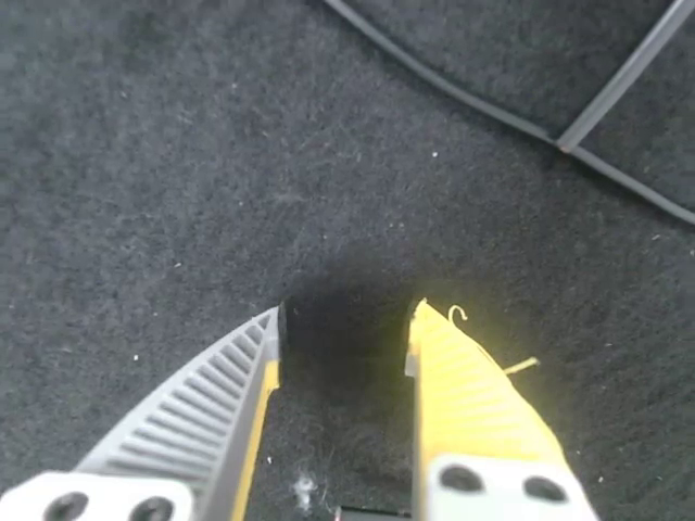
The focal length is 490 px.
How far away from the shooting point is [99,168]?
109mm

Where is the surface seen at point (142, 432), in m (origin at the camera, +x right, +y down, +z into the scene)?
(-0.032, 0.030, 0.083)

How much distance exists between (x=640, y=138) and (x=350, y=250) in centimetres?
7.2

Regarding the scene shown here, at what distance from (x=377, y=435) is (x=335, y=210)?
0.07 m

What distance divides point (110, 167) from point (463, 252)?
0.274 ft

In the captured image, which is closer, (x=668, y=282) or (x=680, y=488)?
(x=668, y=282)

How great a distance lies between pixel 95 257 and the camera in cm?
11.5

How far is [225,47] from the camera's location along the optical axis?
103mm

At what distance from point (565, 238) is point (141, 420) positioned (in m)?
0.10

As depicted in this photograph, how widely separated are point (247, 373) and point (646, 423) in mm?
118

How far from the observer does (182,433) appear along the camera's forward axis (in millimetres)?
84

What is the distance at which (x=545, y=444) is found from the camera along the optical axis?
0.08 m

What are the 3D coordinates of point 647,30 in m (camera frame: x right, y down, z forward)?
(0.068, -0.048, 0.107)

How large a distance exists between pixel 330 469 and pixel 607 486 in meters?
0.08

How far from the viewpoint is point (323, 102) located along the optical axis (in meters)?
0.11

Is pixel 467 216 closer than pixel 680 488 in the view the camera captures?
Yes

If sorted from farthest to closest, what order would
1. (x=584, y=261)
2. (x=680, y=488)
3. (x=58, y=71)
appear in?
(x=680, y=488)
(x=584, y=261)
(x=58, y=71)

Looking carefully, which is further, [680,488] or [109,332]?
[680,488]

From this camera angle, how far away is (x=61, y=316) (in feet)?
0.39

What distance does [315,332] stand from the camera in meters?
0.12

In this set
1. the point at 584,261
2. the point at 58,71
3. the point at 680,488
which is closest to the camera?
the point at 58,71

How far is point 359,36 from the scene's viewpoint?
0.340 ft

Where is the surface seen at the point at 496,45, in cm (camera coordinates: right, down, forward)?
(3.5, -4.4, 10.6)
